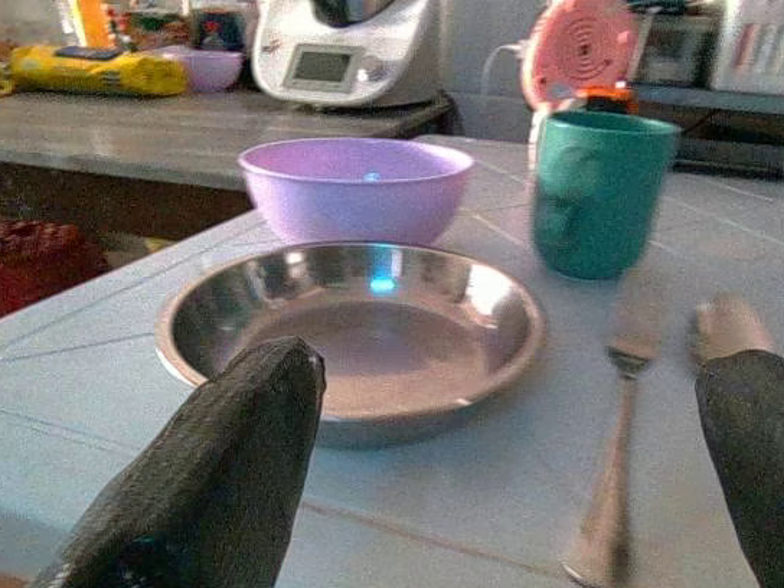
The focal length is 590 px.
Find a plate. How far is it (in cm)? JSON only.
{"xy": [422, 332], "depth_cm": 28.5}
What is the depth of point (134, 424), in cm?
21.3
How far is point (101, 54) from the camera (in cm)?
96.8
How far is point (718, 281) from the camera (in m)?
0.384
